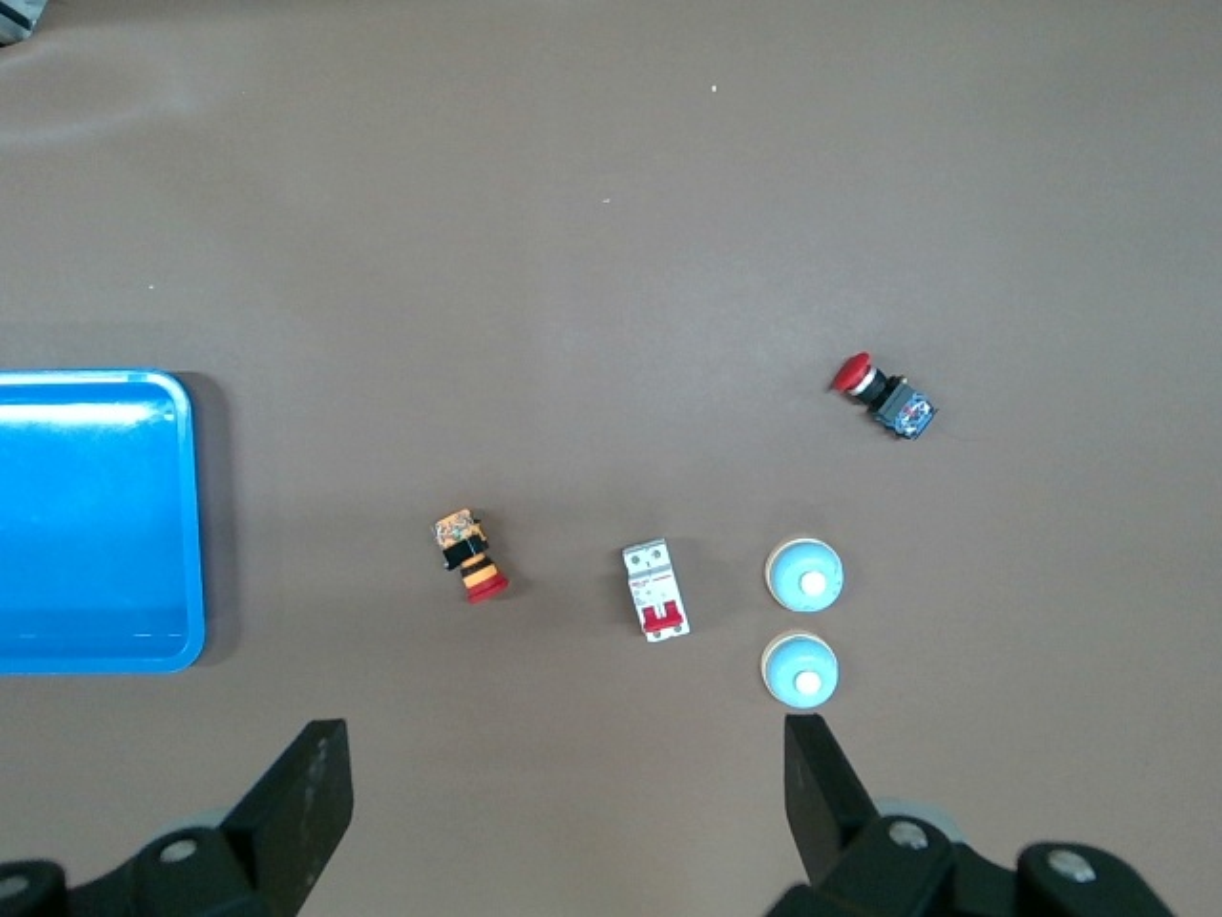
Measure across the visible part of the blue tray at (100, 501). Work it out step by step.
True size ~ 26.4 cm
Opposite edges: (102, 369), (102, 671)
Size in the image = 671 - 369 = 302 px
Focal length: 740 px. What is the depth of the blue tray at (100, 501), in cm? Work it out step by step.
Depth = focal length * true size / size in the image = 740 * 26.4 / 302 = 64.7 cm
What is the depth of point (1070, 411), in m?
0.617
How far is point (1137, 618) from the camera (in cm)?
63.0
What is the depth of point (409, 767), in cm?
66.7
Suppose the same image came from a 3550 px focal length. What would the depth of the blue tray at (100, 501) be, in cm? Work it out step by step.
Depth = focal length * true size / size in the image = 3550 * 26.4 / 302 = 310.3 cm
